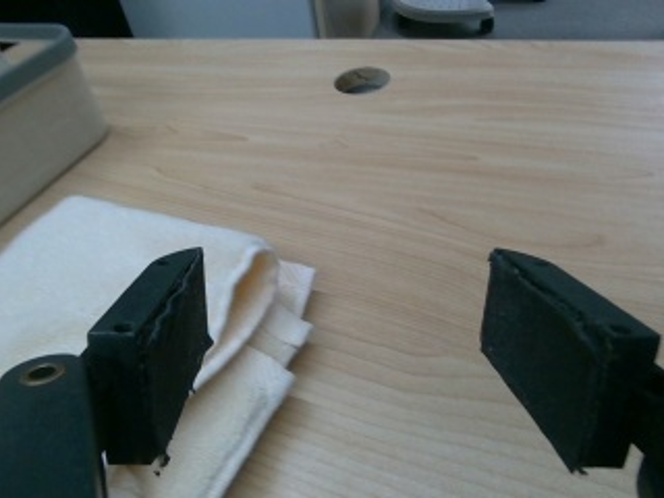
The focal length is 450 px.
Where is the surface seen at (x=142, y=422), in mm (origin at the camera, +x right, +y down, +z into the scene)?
(-30, 27, 68)

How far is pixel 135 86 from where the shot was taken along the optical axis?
465 millimetres

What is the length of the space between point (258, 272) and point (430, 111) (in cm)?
22.2

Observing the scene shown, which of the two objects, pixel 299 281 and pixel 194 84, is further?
pixel 194 84

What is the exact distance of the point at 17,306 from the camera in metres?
0.20

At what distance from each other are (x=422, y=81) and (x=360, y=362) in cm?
26.7

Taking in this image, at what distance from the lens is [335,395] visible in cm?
20.1

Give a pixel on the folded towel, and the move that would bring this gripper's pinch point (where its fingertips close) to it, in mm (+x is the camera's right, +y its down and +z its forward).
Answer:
(23, 312), offset (-142, 22, 82)

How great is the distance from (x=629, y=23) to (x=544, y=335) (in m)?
1.99

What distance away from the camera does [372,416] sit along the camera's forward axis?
193 mm

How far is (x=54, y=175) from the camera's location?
13.84 inches

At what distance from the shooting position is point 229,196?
311 mm

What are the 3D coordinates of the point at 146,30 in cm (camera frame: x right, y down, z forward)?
(-66.6, -78.5, 157.1)

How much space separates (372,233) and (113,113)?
31.2cm

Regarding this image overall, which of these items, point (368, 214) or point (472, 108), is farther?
point (472, 108)

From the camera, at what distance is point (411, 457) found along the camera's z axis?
17.9 centimetres

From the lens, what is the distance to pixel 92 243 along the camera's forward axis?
0.22 m

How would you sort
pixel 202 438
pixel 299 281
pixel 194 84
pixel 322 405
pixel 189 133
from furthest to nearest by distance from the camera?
pixel 194 84
pixel 189 133
pixel 299 281
pixel 322 405
pixel 202 438
